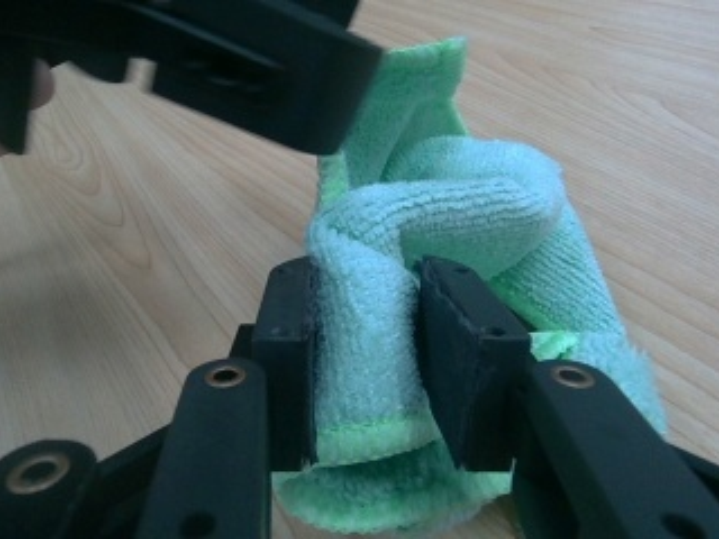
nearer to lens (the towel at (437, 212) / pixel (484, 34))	towel at (437, 212)
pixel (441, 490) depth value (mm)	95
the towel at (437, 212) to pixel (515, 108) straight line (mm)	183
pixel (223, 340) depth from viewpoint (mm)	180
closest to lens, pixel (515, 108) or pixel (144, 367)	pixel (144, 367)
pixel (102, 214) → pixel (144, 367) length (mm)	108
